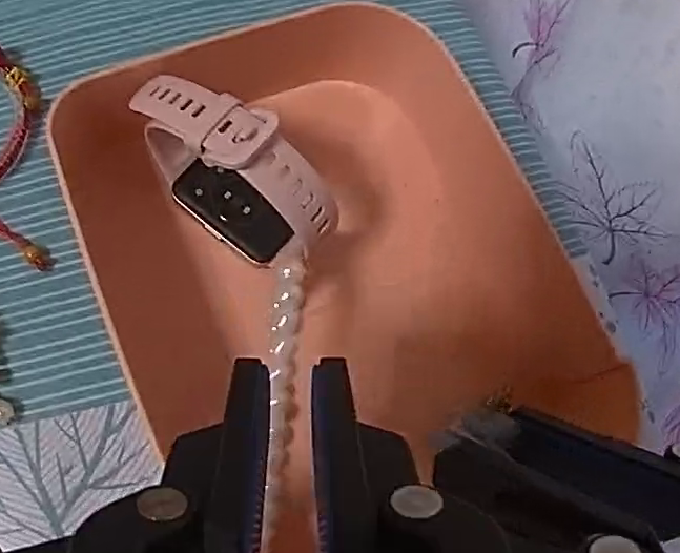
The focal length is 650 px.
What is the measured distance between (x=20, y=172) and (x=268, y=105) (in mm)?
96

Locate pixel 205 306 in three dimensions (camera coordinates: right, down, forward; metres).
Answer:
(-0.044, 0.010, 0.210)

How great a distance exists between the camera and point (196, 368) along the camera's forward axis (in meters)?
0.203

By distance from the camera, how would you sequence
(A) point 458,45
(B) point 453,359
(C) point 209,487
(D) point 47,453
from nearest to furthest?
1. (C) point 209,487
2. (D) point 47,453
3. (B) point 453,359
4. (A) point 458,45

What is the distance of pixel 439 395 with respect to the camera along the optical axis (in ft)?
0.709

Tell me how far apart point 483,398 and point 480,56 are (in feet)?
0.474

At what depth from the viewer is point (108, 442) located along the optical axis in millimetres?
194

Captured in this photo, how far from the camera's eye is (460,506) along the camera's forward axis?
0.084m

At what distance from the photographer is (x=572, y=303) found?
0.628ft

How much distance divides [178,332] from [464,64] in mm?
160

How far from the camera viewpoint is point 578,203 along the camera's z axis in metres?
0.415

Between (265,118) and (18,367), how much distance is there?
0.383 ft

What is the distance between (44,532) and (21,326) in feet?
0.229

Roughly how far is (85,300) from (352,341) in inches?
3.57

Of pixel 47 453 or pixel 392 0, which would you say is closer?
pixel 47 453

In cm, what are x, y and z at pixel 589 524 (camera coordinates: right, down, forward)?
(4.9, 5.0, 11.5)

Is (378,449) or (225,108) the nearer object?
(378,449)

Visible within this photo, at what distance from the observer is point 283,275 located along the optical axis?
0.659ft

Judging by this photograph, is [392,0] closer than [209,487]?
No

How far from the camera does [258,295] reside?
21.4 cm

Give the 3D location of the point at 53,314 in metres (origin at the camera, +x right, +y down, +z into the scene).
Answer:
(-0.096, 0.015, 0.202)

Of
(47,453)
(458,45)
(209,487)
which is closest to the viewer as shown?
(209,487)

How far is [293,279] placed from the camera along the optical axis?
19.8 centimetres
